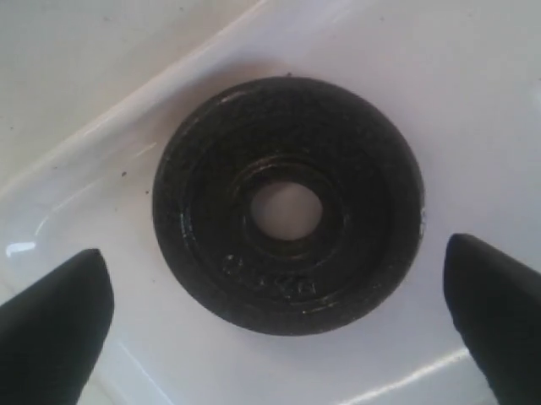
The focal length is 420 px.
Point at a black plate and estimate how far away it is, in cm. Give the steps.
Position in the image: (212, 212)
Opposite edges: (153, 206), (423, 206)
Size in pixels = 423 - 153 = 270 px
Actual size ≈ 9.0 cm
Depth = focal length * actual size / size in pixels = 420 * 9.0 / 270 = 14.0 cm
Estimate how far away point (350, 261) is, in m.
0.144
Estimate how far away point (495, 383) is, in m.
0.085
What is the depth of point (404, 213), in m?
0.139
